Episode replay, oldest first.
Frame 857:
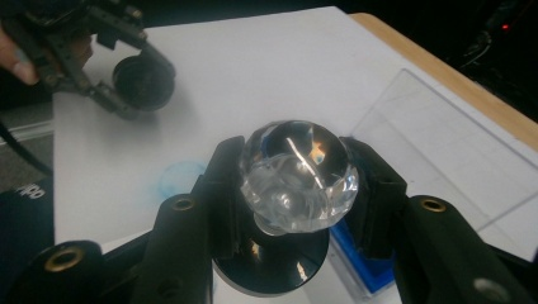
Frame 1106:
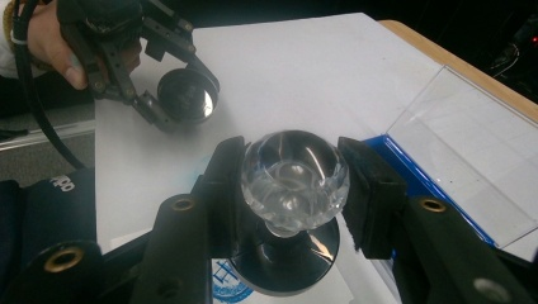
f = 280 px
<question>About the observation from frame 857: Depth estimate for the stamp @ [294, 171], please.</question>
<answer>approx. 0.083 metres</answer>
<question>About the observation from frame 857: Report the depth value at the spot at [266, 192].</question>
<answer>approx. 0.083 metres</answer>
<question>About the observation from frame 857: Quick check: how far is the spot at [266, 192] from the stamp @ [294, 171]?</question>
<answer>approx. 0.010 metres</answer>
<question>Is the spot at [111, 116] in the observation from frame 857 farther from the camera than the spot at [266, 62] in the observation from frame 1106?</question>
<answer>no</answer>
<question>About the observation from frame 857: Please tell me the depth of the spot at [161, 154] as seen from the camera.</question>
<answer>approx. 0.271 metres</answer>
